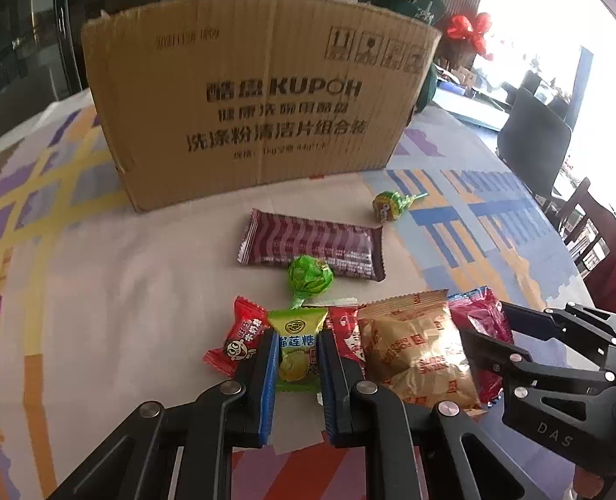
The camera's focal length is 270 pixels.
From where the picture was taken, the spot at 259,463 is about 10.2 cm away.
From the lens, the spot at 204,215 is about 18.6 cm away.
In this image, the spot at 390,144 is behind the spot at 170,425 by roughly 16.2 cm.
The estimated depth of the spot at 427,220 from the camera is 21.9 cm.
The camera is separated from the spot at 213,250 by 17.0 cm.
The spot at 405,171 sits 25.7 cm from the camera.
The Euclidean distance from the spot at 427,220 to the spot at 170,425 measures 23.0 cm.
